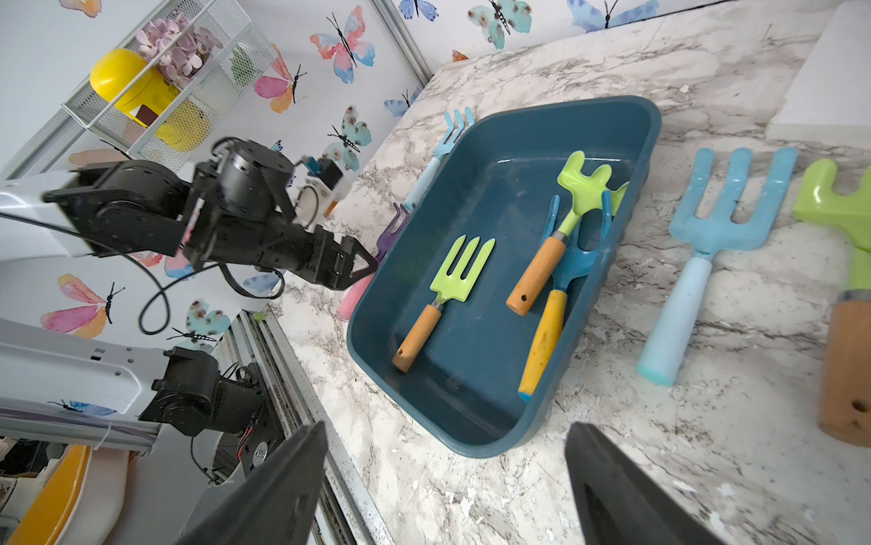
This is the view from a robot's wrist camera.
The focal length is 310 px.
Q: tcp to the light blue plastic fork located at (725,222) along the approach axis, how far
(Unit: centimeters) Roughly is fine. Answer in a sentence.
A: The forward distance from the fingertips along the gripper's axis to the light blue plastic fork located at (725,222) is 19 cm.
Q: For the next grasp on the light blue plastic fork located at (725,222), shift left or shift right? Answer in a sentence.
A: To bring the tool in line with the light blue plastic fork located at (725,222), nudge it right.
